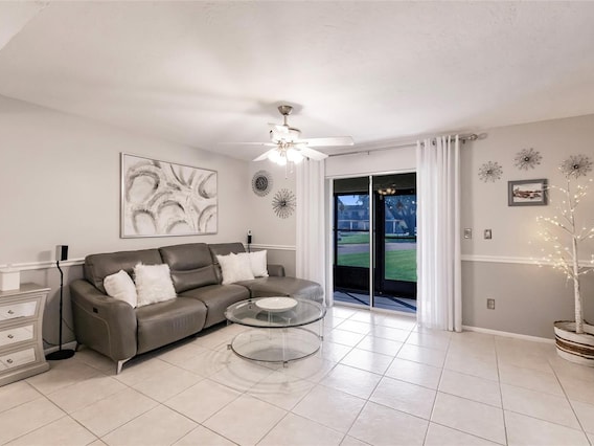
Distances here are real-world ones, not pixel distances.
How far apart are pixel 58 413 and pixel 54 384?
476mm

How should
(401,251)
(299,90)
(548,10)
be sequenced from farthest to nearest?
(401,251), (299,90), (548,10)

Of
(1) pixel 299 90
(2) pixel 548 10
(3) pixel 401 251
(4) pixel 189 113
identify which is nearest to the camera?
(2) pixel 548 10

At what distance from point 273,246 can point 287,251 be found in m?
0.30

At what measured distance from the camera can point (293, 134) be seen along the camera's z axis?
286cm

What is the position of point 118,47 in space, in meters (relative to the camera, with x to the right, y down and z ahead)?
(-1.19, -1.17, 1.94)

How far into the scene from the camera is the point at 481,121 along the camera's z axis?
335 cm

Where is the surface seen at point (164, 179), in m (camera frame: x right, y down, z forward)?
(-1.85, -0.61, 4.05)

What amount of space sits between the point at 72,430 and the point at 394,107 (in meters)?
3.66

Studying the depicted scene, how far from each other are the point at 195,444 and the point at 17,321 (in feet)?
6.36

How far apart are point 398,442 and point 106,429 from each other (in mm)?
1863

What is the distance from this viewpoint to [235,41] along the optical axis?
6.14 feet

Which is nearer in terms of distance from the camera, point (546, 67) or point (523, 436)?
point (523, 436)

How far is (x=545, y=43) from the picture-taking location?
6.26 feet

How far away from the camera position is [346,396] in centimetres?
228

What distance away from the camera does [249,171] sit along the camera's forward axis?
5.48 m

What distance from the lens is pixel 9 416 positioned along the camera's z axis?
2.00 meters

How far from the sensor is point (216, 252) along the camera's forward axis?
4.48 meters

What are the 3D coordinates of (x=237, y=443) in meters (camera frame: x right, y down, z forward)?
(-0.36, 1.34, 1.78)

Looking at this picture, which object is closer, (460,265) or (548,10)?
(548,10)

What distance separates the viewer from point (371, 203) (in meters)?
4.55

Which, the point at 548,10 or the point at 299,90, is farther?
the point at 299,90

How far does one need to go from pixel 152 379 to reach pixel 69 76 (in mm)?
2597
